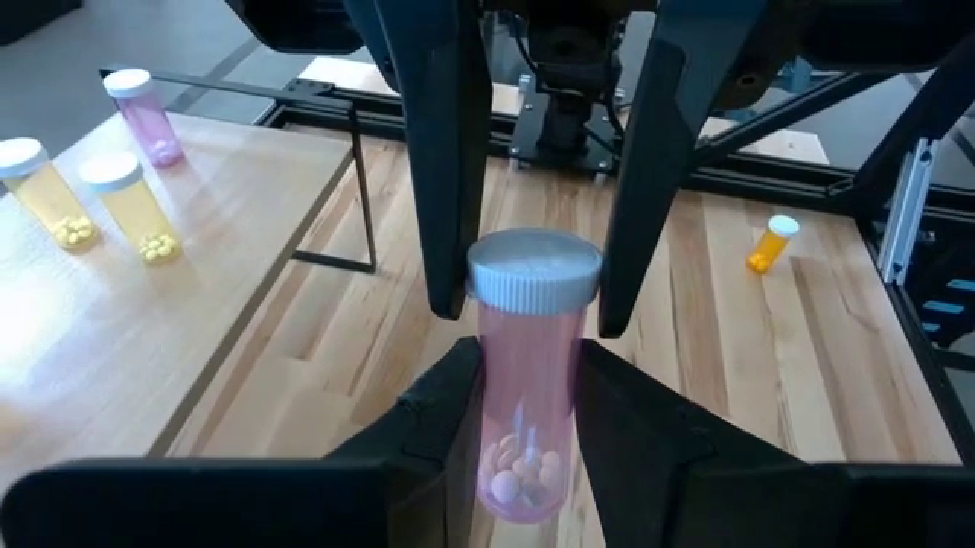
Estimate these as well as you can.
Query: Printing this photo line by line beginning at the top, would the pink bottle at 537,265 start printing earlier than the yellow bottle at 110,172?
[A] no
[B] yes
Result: [A] no
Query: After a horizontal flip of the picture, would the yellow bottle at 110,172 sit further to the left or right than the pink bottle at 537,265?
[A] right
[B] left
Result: [A] right
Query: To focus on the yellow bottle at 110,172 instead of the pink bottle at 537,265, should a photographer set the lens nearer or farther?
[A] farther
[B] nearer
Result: [A] farther
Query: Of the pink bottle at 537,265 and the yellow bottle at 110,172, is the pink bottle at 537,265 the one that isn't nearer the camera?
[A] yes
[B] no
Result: [B] no
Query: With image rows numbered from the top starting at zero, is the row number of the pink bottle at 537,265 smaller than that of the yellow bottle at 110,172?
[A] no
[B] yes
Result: [A] no
